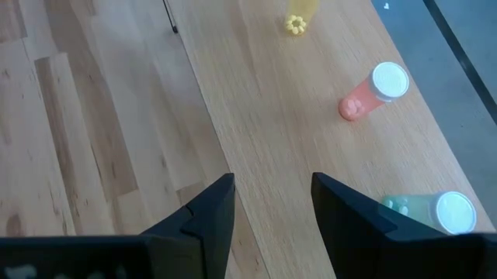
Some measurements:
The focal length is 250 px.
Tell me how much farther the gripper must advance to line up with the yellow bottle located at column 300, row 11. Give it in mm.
152 mm

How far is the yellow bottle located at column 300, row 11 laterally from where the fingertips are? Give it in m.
0.031 m to the right

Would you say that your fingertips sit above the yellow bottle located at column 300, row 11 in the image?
no

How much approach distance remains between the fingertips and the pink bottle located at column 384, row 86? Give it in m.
0.075 m

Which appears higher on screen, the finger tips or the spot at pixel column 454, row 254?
the finger tips

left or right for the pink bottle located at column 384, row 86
right

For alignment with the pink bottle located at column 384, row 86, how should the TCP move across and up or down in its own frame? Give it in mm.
77 mm to the right and 30 mm up

